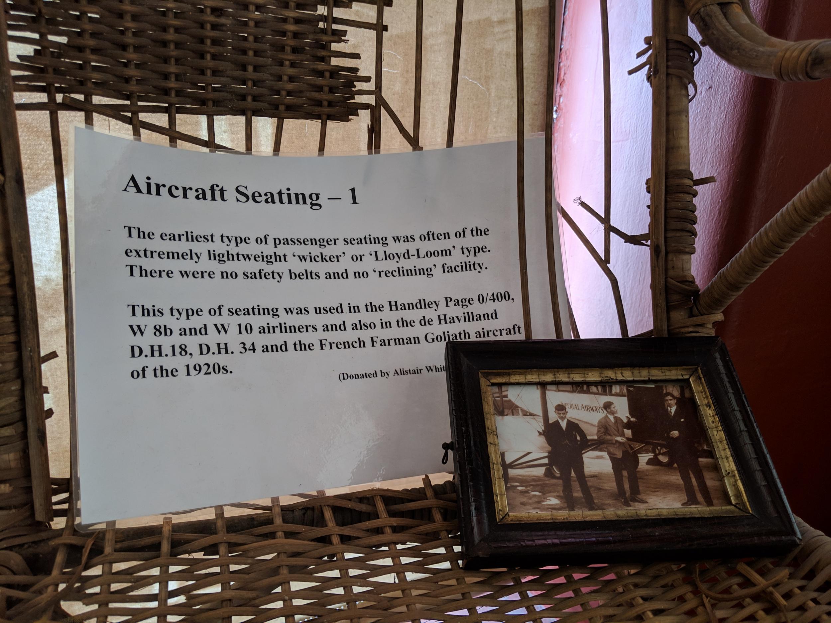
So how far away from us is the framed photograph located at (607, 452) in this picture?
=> ~393 mm
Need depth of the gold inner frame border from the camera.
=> ~412 mm
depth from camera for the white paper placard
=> ~444 mm
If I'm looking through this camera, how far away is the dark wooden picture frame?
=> ~366 mm
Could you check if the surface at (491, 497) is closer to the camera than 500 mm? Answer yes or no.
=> Yes
